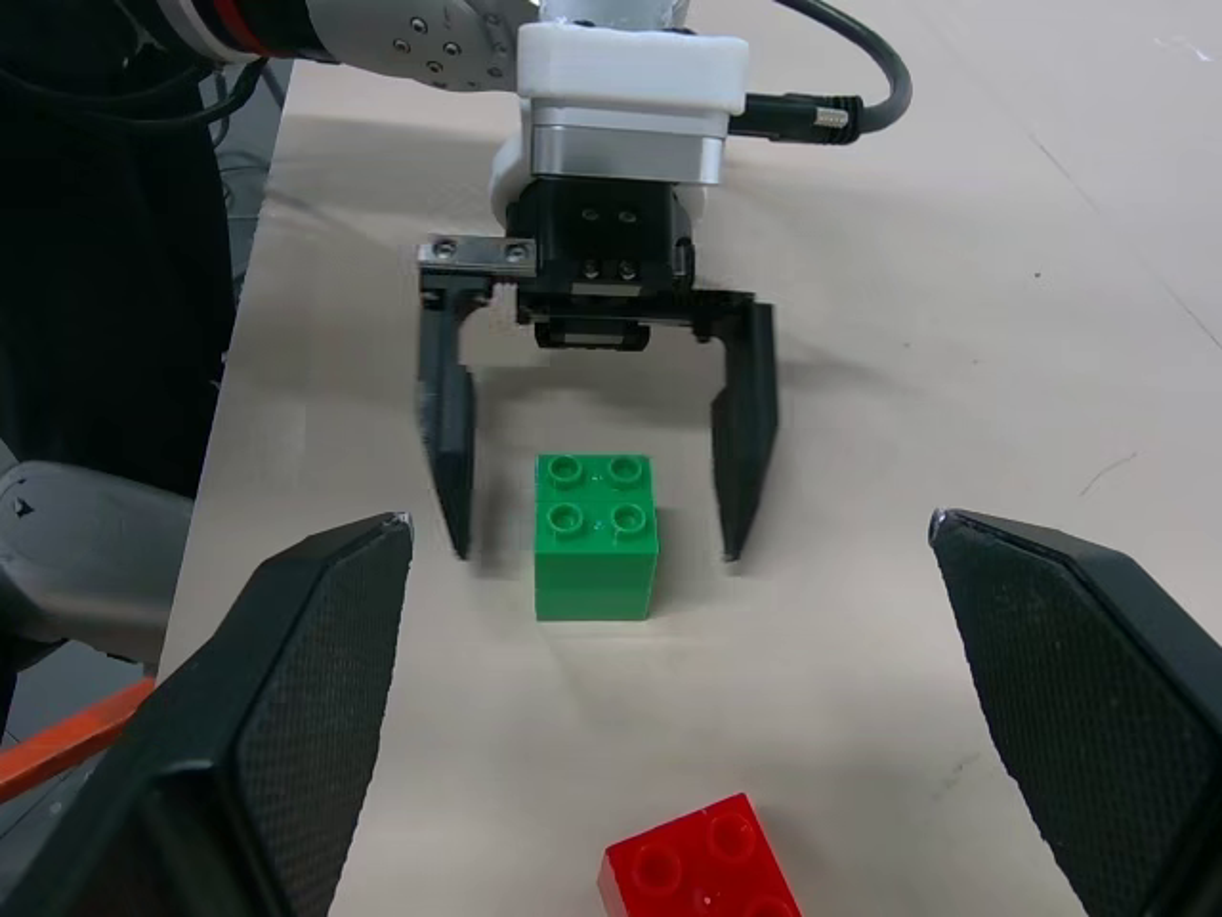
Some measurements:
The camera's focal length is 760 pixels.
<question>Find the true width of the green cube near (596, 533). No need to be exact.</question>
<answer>Roughly 30 mm.</answer>
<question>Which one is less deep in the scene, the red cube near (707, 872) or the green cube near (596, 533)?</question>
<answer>It looks like the red cube is nearer.</answer>
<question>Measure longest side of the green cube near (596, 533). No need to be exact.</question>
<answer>Estimated 45 mm.</answer>
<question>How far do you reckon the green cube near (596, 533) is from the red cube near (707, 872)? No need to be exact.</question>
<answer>My estimate is 78 mm.</answer>
